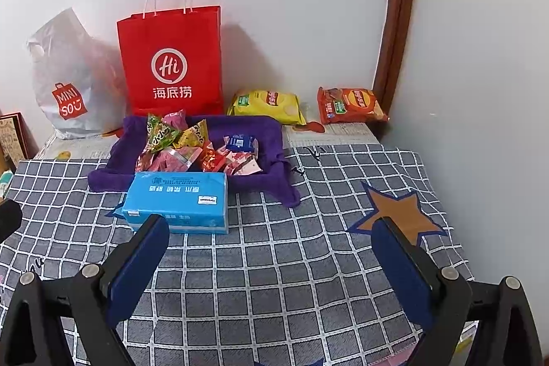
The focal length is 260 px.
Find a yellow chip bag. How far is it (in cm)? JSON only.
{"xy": [267, 105], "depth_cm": 62.6}
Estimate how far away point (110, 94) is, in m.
0.522
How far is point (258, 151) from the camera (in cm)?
52.0
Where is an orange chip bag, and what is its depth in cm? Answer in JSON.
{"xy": [350, 104], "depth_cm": 66.5}
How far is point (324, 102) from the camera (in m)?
0.667
